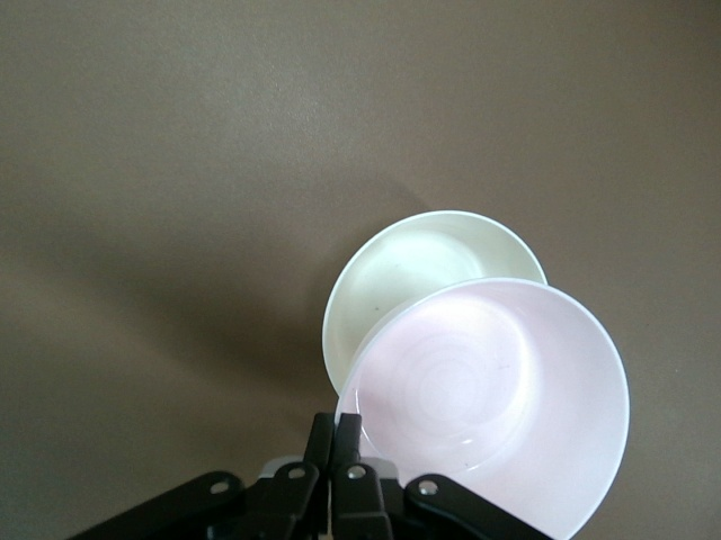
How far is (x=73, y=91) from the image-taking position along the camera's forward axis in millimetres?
203

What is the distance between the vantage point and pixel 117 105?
208 mm

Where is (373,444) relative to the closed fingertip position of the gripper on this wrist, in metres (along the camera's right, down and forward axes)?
(0.015, 0.014, 0.031)

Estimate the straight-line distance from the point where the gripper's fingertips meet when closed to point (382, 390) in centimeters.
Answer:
3.9

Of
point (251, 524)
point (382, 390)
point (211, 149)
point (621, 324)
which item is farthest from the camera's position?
point (621, 324)

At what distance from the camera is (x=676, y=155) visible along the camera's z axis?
0.891 feet

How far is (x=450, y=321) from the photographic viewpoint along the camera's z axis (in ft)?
0.64

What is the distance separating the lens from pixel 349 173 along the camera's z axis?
0.23 m

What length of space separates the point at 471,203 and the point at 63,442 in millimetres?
258

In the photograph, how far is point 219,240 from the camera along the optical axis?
228 millimetres

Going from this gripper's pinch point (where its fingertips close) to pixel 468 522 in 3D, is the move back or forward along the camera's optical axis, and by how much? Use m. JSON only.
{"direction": "back", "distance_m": 0.068}

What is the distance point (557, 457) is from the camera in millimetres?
181

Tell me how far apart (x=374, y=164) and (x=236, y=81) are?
0.266 ft

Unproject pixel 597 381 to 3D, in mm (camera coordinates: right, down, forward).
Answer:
(92, 42, 171)

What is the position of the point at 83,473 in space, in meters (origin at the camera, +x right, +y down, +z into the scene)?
(-0.152, 0.108, 0.235)

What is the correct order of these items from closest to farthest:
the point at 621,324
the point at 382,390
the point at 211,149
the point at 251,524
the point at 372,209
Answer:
the point at 251,524, the point at 382,390, the point at 211,149, the point at 372,209, the point at 621,324

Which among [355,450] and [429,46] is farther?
[429,46]

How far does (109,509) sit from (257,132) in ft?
0.73

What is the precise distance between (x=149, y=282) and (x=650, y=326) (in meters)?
0.31

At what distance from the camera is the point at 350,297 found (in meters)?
0.24

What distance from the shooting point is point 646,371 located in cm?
29.8

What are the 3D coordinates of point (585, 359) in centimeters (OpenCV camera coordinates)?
(8.8, 3.4, 17.3)

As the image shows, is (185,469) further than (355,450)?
Yes

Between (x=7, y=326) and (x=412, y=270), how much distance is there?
0.21m

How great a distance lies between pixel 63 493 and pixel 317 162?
0.738 feet

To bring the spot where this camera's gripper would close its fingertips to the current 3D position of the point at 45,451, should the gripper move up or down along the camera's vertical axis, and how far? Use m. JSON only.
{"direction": "down", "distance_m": 0.031}

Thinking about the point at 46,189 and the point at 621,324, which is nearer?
the point at 46,189
